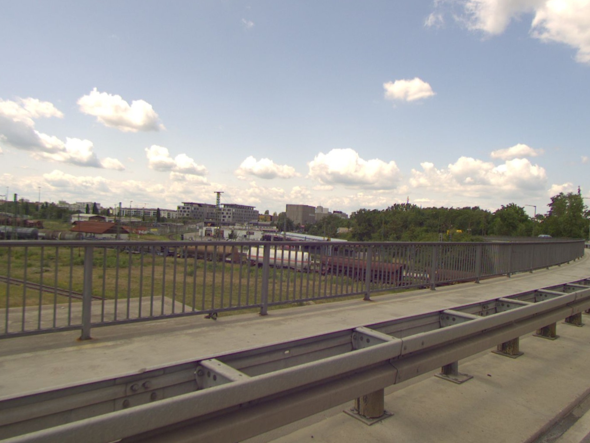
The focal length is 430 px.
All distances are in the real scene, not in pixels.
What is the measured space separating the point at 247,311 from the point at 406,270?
36929 mm

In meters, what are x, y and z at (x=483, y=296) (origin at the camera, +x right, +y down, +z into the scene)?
(3.72, 1.44, 8.65)

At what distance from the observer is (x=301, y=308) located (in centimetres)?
4782

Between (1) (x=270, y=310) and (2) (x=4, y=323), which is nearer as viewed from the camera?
(2) (x=4, y=323)

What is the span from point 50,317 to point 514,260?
37.7 m

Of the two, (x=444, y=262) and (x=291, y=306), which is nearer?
(x=444, y=262)

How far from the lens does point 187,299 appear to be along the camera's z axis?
48.6 m

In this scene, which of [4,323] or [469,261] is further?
[4,323]

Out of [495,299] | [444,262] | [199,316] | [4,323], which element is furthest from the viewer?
[199,316]

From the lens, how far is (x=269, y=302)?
50.1m

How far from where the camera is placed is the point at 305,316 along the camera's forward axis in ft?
143

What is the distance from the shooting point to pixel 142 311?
42899 millimetres

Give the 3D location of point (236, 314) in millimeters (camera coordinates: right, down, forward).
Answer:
(-5826, 8901, 42845)

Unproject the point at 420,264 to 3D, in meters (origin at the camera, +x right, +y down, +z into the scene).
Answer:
(2.51, 0.83, 8.75)

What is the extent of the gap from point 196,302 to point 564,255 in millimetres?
36696

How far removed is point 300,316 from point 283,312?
1879 mm

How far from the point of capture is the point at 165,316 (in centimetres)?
4238

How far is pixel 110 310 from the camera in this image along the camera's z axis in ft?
136

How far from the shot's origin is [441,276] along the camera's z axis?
938 centimetres

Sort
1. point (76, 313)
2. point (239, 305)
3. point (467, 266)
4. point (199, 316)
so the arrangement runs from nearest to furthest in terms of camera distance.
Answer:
1. point (467, 266)
2. point (76, 313)
3. point (199, 316)
4. point (239, 305)

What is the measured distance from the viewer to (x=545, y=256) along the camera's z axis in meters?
15.5

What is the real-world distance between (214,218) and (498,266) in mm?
70482

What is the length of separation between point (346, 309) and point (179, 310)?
18.2 meters
